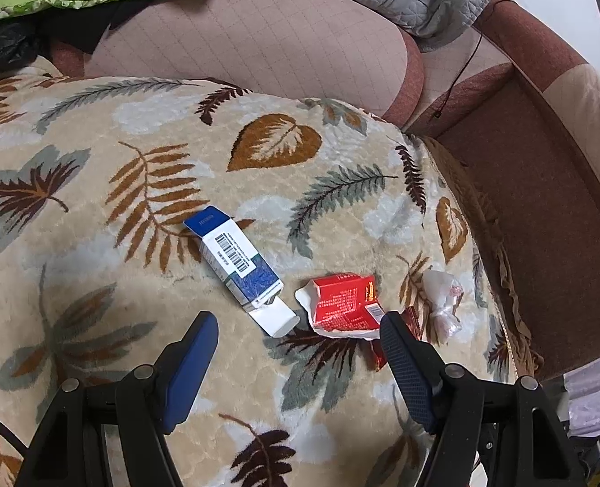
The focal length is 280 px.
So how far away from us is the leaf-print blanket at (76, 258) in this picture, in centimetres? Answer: around 18.3 centimetres
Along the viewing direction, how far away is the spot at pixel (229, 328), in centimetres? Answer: around 23.3 centimetres
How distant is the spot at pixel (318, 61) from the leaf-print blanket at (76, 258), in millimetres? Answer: around 472 millimetres
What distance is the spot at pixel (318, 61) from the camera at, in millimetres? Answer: around 421 millimetres
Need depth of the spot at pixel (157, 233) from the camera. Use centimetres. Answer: around 23.8 centimetres
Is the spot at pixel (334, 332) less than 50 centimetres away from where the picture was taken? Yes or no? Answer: yes
